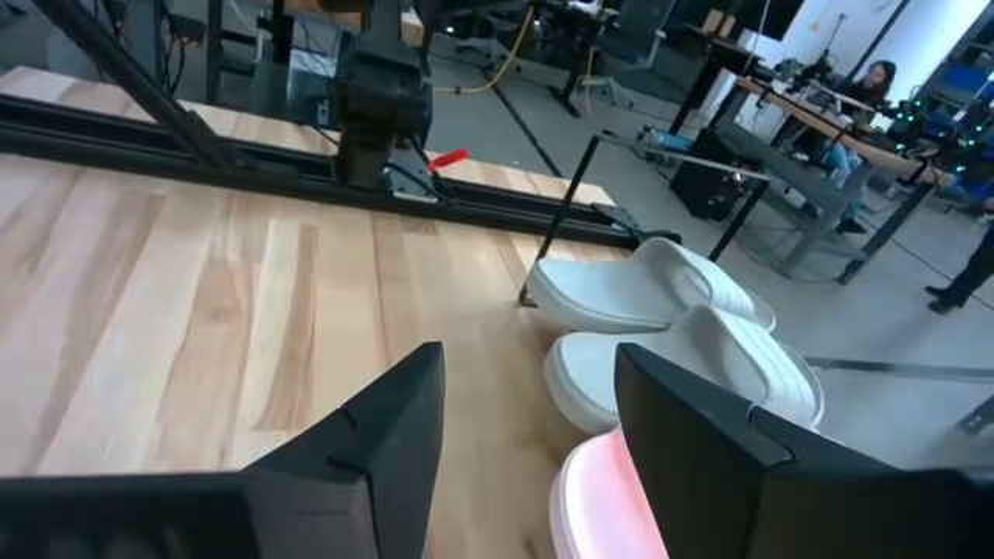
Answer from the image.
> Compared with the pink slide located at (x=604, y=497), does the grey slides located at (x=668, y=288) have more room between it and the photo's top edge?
No.
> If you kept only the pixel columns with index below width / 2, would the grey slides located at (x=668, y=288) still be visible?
No.
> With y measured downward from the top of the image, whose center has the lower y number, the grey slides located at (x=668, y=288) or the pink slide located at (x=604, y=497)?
The grey slides.
